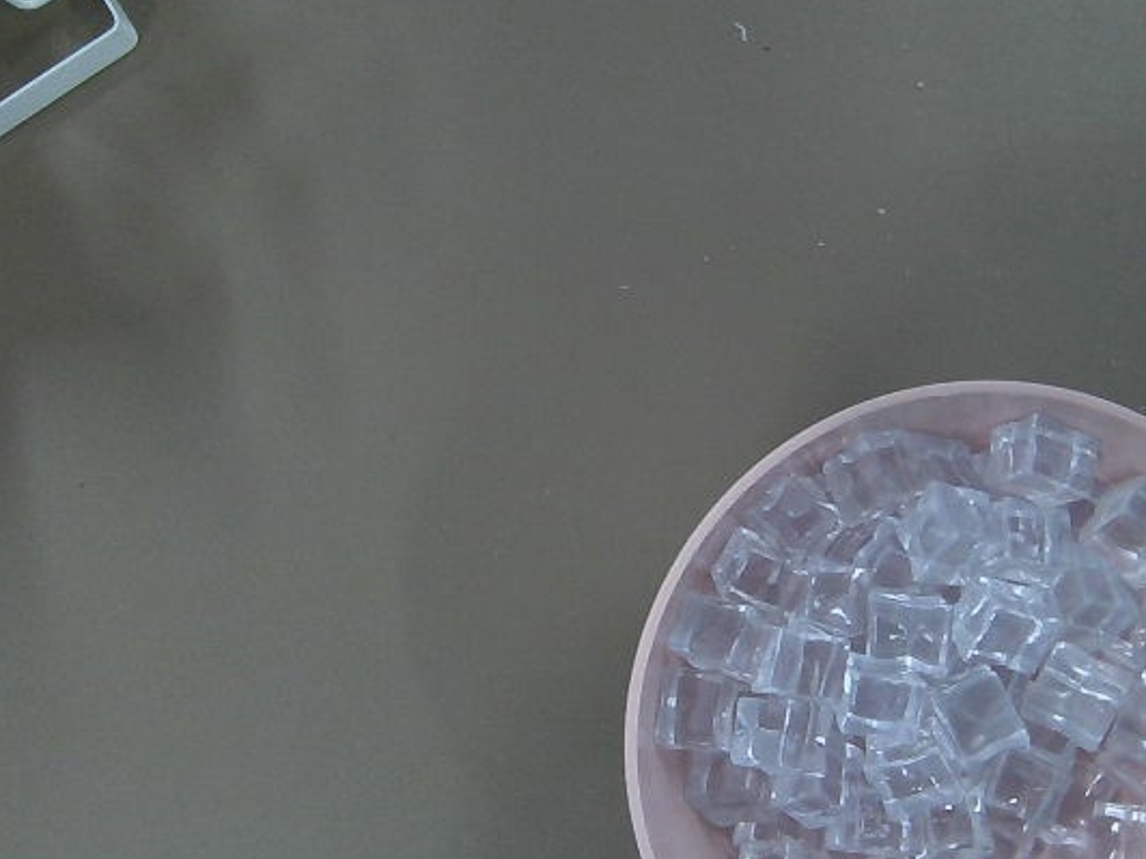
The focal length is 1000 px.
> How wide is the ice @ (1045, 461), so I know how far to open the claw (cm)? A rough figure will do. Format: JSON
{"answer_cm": 3}
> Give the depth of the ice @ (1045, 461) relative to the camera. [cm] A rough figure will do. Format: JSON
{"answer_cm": 29}
